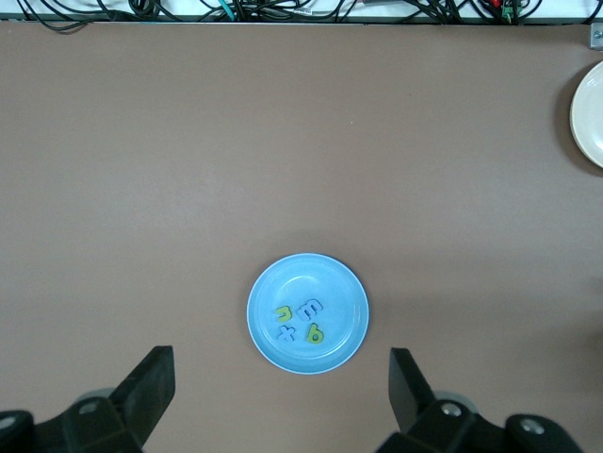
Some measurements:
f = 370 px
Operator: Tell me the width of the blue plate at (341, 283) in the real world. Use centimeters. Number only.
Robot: 20.1
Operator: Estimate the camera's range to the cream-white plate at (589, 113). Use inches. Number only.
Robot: 24.0
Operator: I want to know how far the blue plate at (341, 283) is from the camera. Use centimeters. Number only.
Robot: 61.5
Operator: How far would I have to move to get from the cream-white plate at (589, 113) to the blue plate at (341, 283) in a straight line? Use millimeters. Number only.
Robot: 505
